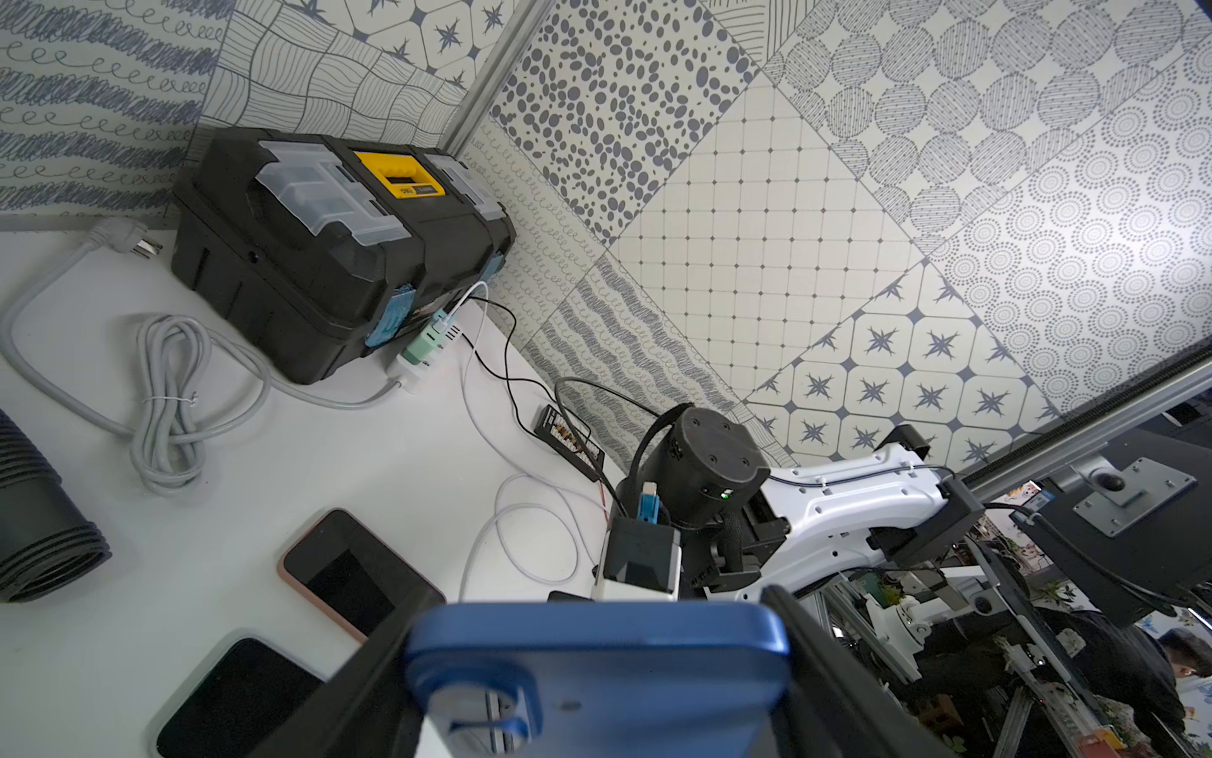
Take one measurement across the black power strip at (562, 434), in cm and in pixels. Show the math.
Actual span: about 14.2 cm
Opposite edges: (537, 413), (600, 466)
Apparent span = sqrt((600 - 537)^2 + (466 - 413)^2) = 82 px
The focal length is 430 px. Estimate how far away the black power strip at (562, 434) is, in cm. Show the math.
Depth = focal length * actual span / apparent span = 430 * 14.2 / 82 = 74.5 cm
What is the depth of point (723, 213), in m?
0.705
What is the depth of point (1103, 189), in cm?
55.9
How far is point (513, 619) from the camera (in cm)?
7.5
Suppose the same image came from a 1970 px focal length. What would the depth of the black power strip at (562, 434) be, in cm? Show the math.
Depth = focal length * actual span / apparent span = 1970 * 14.2 / 82 = 341.1 cm
